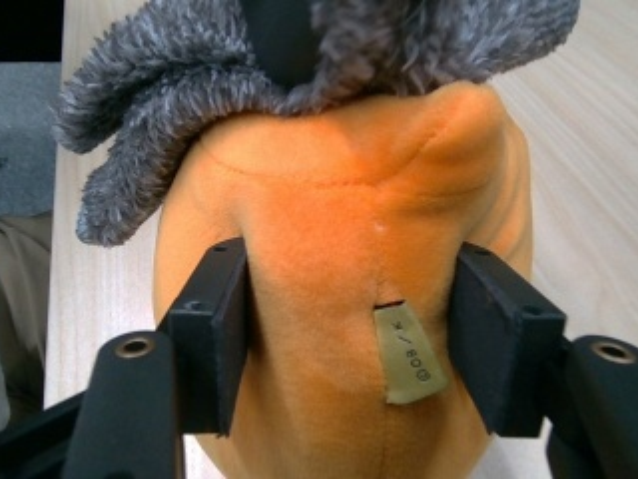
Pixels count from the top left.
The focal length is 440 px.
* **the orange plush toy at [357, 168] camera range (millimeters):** 88
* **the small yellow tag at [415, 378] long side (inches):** 0.8
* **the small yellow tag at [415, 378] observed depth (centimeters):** 8.0
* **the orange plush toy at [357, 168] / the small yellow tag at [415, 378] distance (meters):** 0.042
